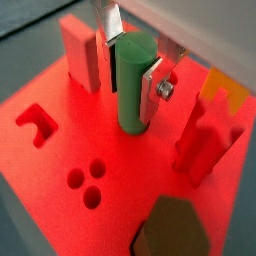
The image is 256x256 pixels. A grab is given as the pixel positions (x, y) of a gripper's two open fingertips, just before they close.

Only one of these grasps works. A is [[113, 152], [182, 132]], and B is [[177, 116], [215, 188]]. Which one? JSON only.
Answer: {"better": "B", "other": "finger_hits_object"}

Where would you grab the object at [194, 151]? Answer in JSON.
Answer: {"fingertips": [[172, 120], [232, 176]]}

